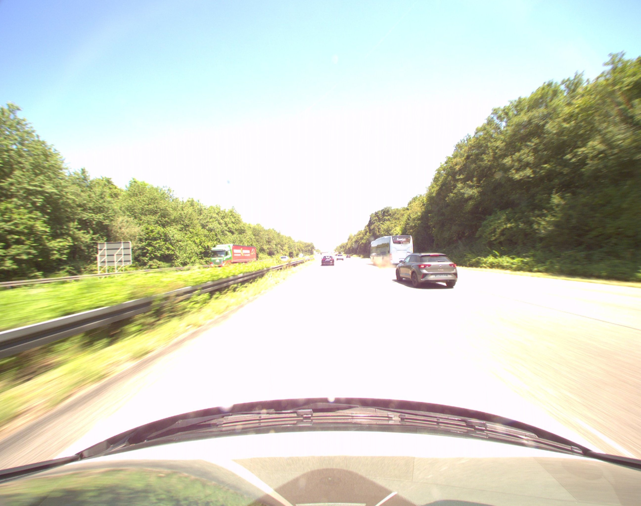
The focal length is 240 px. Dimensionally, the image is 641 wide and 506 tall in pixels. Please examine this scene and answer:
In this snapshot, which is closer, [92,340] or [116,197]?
[92,340]

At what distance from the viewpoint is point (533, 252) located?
19425 millimetres

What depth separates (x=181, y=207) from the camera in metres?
49.5

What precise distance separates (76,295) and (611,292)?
49.6 feet

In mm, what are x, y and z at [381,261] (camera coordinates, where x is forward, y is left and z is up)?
(29746, -7003, -1248)

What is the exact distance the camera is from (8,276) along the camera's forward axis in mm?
20750

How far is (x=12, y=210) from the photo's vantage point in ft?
68.5

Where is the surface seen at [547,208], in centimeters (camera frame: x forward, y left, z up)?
(2005, -1856, 356)

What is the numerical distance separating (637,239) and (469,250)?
46.6 feet

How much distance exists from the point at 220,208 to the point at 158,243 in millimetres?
36878

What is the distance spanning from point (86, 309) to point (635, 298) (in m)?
13.9

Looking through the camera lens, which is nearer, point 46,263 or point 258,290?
point 258,290

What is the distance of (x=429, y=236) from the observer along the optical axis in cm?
4188

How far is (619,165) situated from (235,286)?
73.8ft

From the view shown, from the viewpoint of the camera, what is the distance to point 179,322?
5.07 meters

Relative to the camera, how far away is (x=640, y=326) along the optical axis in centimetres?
475

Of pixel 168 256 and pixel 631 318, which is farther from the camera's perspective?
pixel 168 256

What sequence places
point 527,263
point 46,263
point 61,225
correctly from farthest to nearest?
point 61,225, point 46,263, point 527,263

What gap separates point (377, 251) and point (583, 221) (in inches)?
756

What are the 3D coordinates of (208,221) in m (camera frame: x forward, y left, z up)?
(61.69, 29.97, 7.79)

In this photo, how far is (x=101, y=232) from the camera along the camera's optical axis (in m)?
32.2

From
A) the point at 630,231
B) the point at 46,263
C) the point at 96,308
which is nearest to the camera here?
the point at 96,308

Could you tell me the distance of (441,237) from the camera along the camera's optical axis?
37.3 meters
